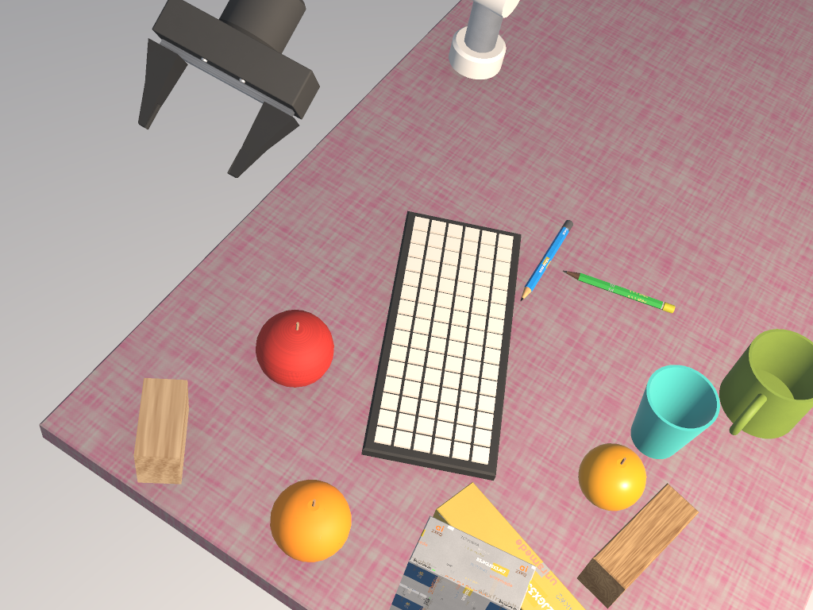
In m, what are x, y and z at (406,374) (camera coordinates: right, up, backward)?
(0.000, -0.069, -1.068)

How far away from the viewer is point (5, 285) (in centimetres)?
181.1

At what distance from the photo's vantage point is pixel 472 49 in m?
1.320

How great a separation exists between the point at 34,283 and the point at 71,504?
41.7 centimetres

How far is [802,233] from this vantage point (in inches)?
50.25

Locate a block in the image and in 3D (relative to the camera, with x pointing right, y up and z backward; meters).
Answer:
(161, 431), at (-0.218, -0.113, -0.952)

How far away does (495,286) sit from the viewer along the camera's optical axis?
1.145 meters

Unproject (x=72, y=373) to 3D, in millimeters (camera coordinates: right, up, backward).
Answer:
(-541, -111, -1737)

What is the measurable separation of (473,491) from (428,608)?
151 millimetres

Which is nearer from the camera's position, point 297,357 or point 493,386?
point 297,357

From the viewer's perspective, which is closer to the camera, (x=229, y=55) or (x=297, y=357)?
(x=229, y=55)

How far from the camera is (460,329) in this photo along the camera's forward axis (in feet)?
3.633

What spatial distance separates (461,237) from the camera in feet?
3.872

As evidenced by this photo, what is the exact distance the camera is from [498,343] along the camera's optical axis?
1.104 m

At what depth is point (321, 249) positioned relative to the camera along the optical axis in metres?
1.160

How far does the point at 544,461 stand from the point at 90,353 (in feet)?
3.171

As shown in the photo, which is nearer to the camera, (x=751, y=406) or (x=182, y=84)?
(x=751, y=406)

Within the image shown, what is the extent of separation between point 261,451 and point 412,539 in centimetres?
16.5
